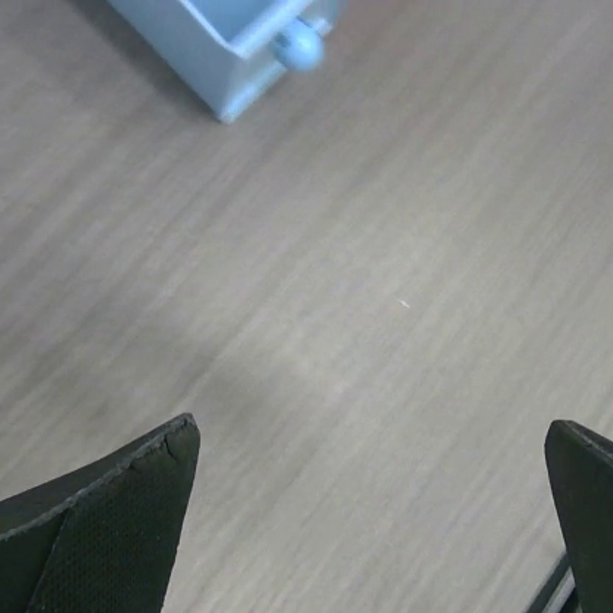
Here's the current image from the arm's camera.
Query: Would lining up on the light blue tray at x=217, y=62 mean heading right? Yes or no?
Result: no
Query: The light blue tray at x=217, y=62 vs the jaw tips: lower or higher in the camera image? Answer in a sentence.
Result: The light blue tray at x=217, y=62 is higher in the camera image.
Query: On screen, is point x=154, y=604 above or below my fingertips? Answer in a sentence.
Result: In the frame, point x=154, y=604 is below the fingertips.
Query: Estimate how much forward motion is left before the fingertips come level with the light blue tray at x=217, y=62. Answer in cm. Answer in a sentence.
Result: Moving straight along its axis, the tool tip reaches the level of the light blue tray at x=217, y=62 after 13.1cm.
